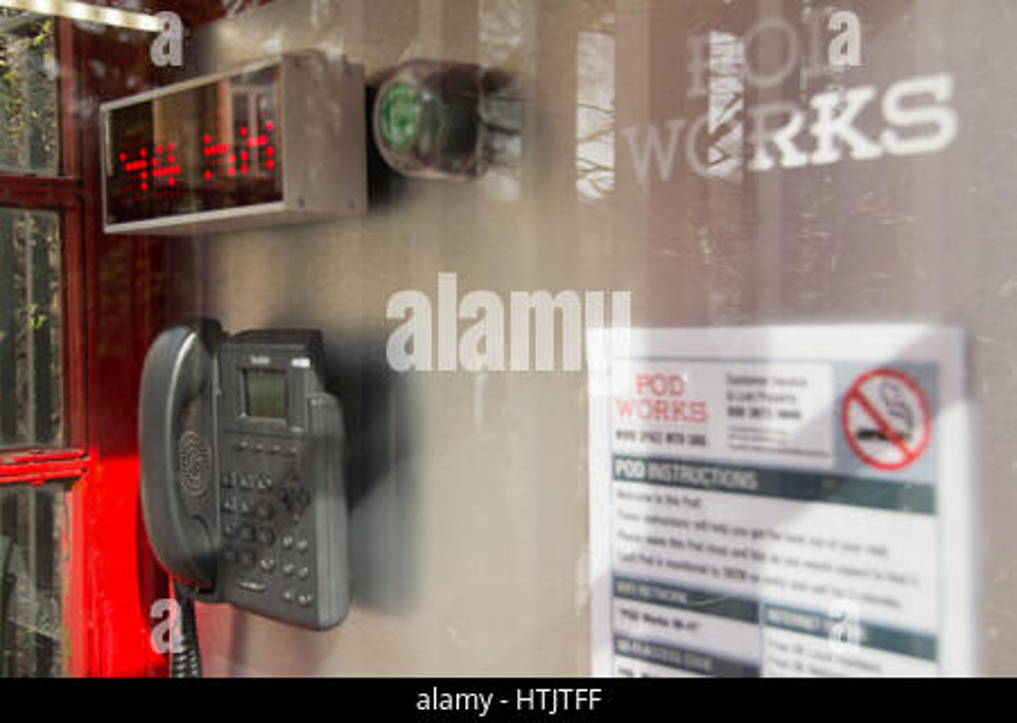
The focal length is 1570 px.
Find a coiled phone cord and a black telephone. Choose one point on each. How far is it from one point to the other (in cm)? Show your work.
Coiled phone cord: at (186, 640), depth ≈ 113.5 cm
Black telephone: at (245, 471), depth ≈ 104.9 cm
Gap in the image plane ≈ 14.1 cm
Depth gap = 113.5 - 104.9 = 8.6 cm
Straight-line distance = √(gap in the image plane² + depth gap²) = √(14.1² + 8.6²) = 16.5 cm
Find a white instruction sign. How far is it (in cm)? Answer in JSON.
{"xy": [783, 502], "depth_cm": 81.9}
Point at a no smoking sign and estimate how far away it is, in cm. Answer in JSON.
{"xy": [887, 419], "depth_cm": 78.3}
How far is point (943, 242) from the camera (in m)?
0.766
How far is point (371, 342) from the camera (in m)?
1.021
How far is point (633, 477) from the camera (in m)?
0.875
